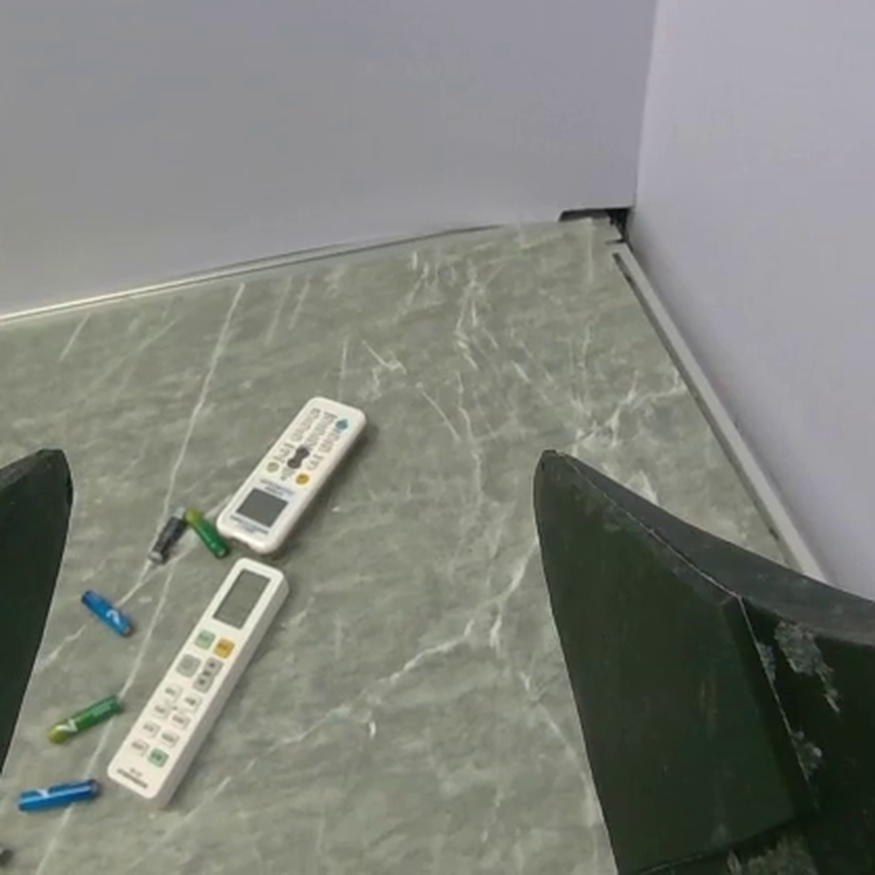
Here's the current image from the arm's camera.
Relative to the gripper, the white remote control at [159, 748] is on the left.
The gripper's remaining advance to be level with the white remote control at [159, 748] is 1.8 in.
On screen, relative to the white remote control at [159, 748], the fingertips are higher.
